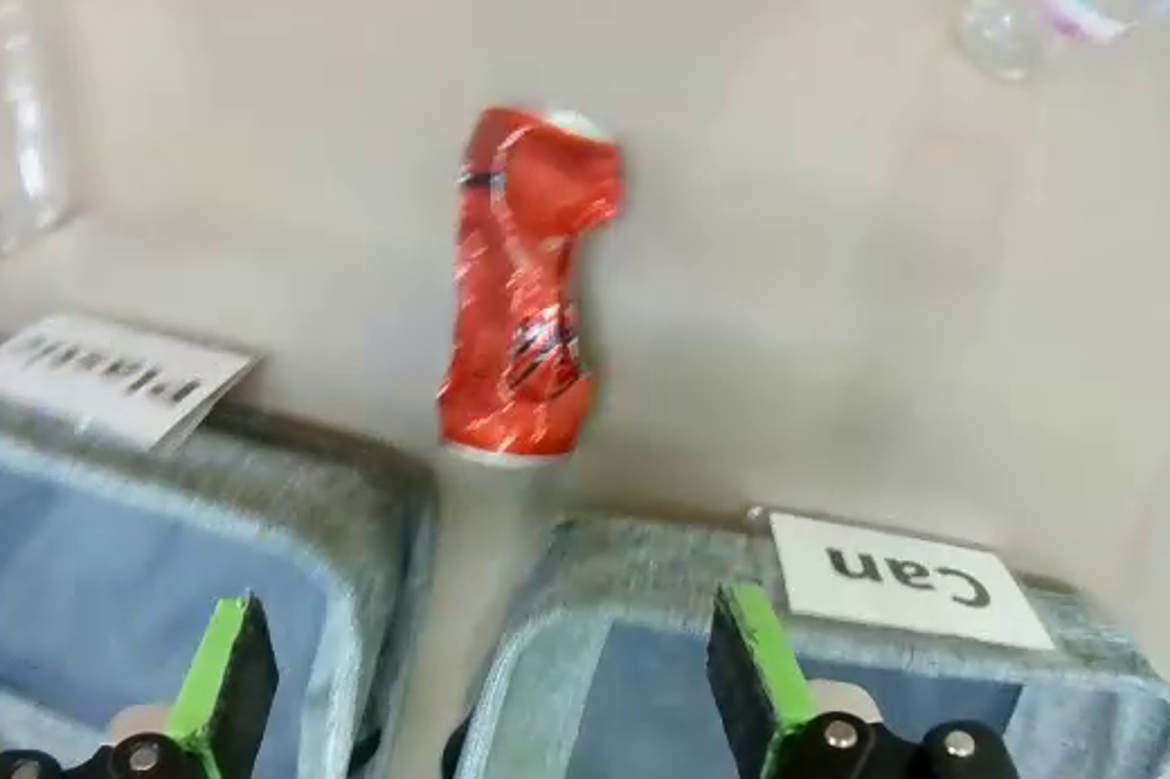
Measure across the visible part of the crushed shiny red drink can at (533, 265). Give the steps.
Real size ≈ 12.2 cm
Endpoints: (515, 459), (548, 114)
Size in the image = √((548 - 515)² + (459 - 114)²) = 347 px
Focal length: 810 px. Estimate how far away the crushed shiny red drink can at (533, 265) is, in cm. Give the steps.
Distance = focal length · real size / size in the image = 810 · 12.2 / 347 = 28.5 cm
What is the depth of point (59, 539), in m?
0.375
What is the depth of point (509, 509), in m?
0.336
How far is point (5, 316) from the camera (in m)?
0.370
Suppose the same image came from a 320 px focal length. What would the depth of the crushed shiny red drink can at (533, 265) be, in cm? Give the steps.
Distance = focal length · real size / size in the image = 320 · 12.2 / 347 = 11.3 cm
